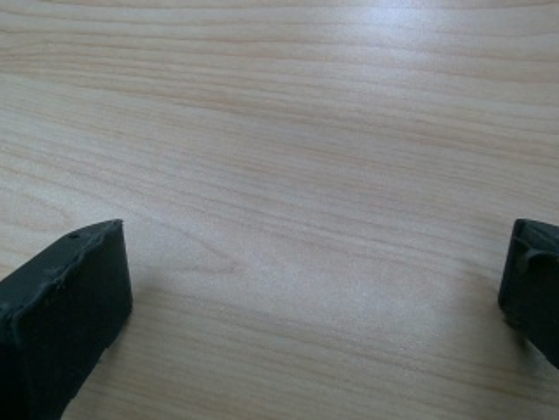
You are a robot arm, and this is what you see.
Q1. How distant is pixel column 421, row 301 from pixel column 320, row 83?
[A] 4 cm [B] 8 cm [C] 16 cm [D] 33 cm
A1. B

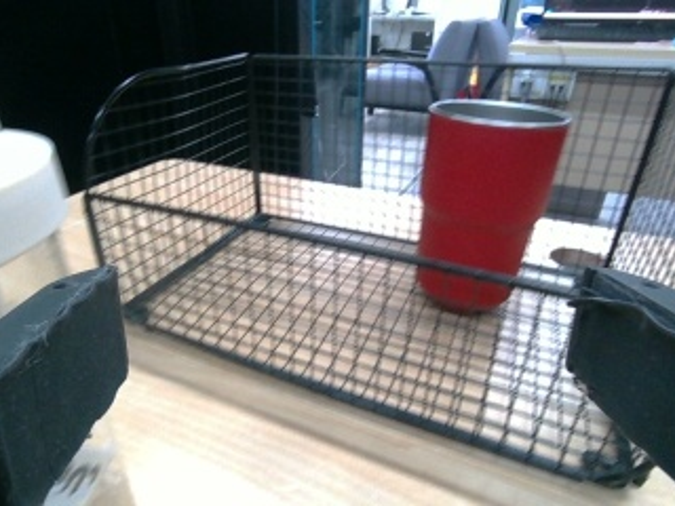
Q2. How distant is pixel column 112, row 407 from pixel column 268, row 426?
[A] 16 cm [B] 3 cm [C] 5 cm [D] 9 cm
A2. D

